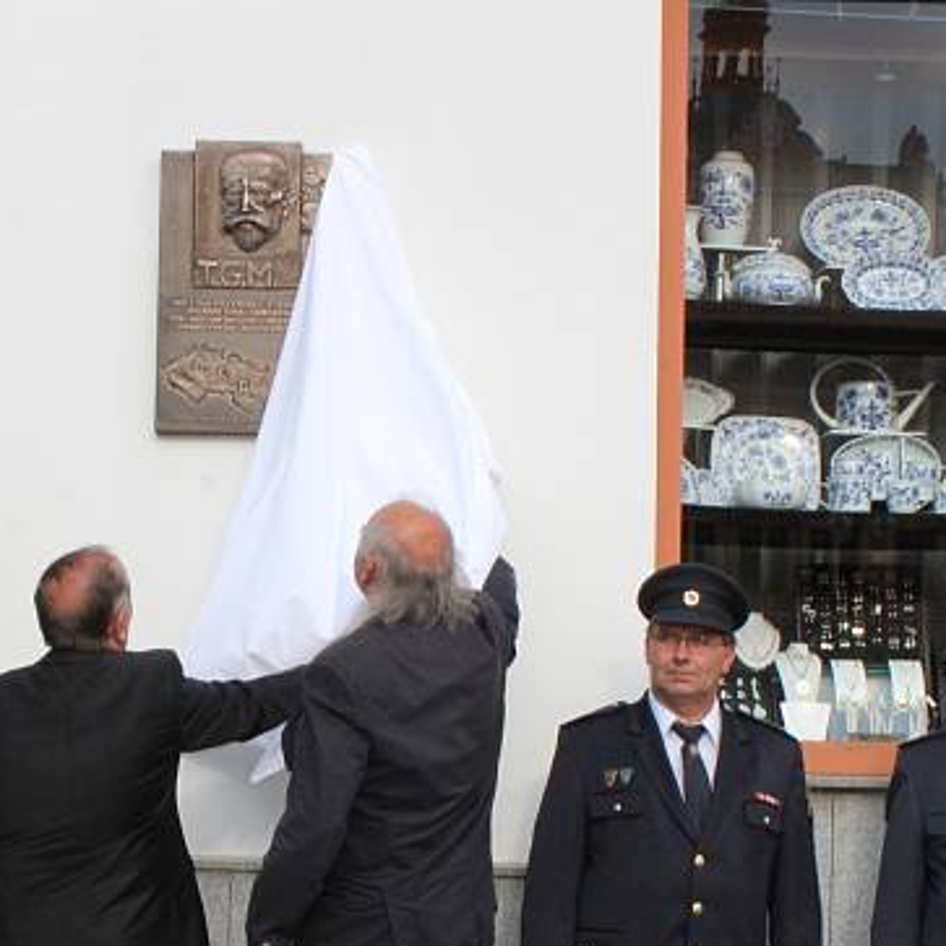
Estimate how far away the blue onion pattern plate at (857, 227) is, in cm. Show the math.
Edge pixels: (799, 232), (931, 218)
Real size ≈ 36.8 cm
Size in the image = √((931 − 799)² + (232 − 218)²) = 133 px
Focal length ≈ 2040 px
Distance = focal length × real size ÷ size in the image = 2040 × 36.8 ÷ 133 = 564.5 cm
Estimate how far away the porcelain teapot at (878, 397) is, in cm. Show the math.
Edge pixels: (808, 384), (925, 405)
Real size ≈ 32.6 cm
Size in the image = √((925 − 808)² + (405 − 384)²) = 119 px
Distance = focal length × real size ÷ size in the image = 2040 × 32.6 ÷ 119 = 558.9 cm
